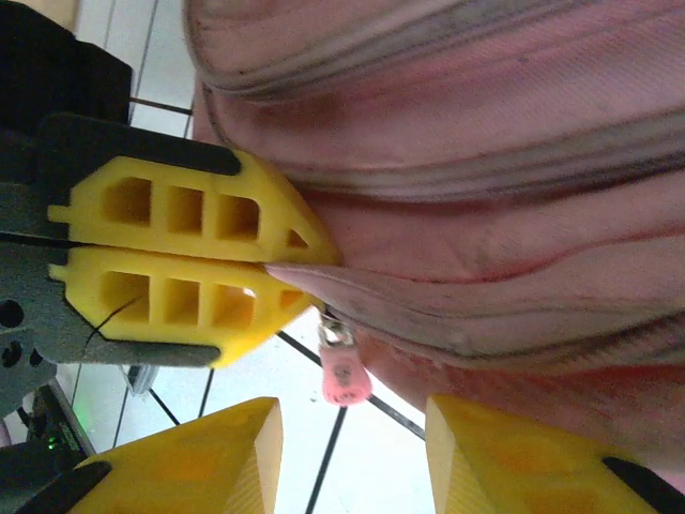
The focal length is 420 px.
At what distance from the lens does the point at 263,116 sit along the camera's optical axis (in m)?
0.132

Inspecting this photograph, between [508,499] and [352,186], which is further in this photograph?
[352,186]

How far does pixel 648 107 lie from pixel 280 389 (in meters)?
0.192

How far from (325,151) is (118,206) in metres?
0.055

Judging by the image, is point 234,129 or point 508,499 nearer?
point 508,499

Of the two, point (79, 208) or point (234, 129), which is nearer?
point (79, 208)

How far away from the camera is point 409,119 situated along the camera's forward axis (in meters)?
0.104

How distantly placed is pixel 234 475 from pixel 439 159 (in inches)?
3.00

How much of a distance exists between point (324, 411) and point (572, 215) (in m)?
0.150

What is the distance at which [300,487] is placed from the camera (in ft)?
0.673

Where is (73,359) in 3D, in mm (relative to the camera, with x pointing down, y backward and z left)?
(22, -95, 61)

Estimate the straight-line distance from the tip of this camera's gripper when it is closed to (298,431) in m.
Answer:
0.128

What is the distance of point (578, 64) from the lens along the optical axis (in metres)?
0.082

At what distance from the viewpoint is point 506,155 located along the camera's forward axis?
0.089 metres

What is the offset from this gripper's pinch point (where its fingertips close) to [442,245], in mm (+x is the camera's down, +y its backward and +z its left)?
(-38, -6, -21)

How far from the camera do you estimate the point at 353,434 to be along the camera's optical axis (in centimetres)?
18.6

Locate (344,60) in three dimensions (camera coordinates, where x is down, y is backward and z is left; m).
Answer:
(-0.051, -0.106, 0.000)

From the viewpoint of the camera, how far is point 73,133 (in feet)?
0.276

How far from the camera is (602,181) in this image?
0.082m

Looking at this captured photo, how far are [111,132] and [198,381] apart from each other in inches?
8.41

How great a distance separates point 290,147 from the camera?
126 mm

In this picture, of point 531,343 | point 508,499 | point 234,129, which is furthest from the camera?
point 234,129

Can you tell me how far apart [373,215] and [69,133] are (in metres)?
0.071

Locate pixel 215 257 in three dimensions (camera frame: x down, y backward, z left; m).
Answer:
(-0.001, -0.098, 0.029)

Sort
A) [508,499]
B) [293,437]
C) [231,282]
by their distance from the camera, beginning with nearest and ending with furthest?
[508,499], [231,282], [293,437]

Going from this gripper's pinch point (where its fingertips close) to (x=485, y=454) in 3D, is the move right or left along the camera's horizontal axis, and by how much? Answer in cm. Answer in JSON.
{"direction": "right", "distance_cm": 2.0}

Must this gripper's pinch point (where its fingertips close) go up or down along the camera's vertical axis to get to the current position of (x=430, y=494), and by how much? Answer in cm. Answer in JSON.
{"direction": "down", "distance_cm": 5.5}
